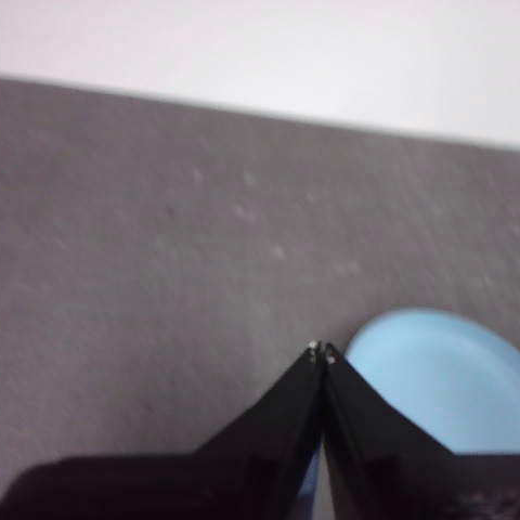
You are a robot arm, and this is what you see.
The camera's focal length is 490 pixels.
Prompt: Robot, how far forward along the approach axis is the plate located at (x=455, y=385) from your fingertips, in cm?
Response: 27.1 cm.

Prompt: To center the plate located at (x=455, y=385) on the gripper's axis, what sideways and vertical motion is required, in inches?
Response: Move 4.9 in to the right and 7.7 in down.

